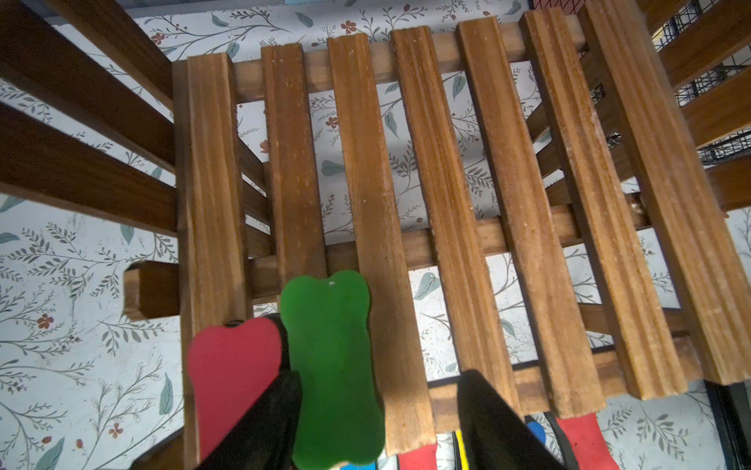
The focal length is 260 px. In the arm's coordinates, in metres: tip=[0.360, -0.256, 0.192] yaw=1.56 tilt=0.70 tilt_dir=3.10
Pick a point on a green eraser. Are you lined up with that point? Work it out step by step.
Green eraser: pixel (331, 366)
Spot straight below the gripper: (374, 377)
Gap right in the picture ≈ -0.017 m
Gap up in the picture ≈ 0.004 m
Picture right, in the arm's axes = (cos(yaw), sin(yaw)) = (cos(1.56), sin(1.56)) = (0.011, 1.000)
Picture up, in the arm's axes = (-sin(yaw), cos(yaw)) = (-1.000, 0.011)
Move = gap right × picture right + gap up × picture up = -0.017 × (0.011, 1.000) + 0.004 × (-1.000, 0.011) = (-0.004, -0.017) m
New position = tip + move = (0.360, -0.256) + (-0.004, -0.017) = (0.356, -0.273) m
Distance to move = √((-0.004)² + (-0.017)²) = 0.017 m
Lined up (within 0.02 m)? 0.017 < 0.02, so yes
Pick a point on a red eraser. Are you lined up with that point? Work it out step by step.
Red eraser: pixel (236, 366)
Spot straight below the gripper: (374, 377)
Gap right in the picture ≈ -0.054 m
Gap up in the picture ≈ 0.003 m
Picture right, in the arm's axes = (cos(yaw), sin(yaw)) = (cos(1.56), sin(1.56)) = (0.011, 1.000)
Picture up, in the arm's axes = (-sin(yaw), cos(yaw)) = (-1.000, 0.011)
Move = gap right × picture right + gap up × picture up = -0.054 × (0.011, 1.000) + 0.003 × (-1.000, 0.011) = (-0.004, -0.054) m
New position = tip + move = (0.360, -0.256) + (-0.004, -0.054) = (0.356, -0.310) m
Distance to move = √((-0.004)² + (-0.054)²) = 0.054 m
Lined up (within 0.02 m)? 0.054 ≥ 0.02, so no
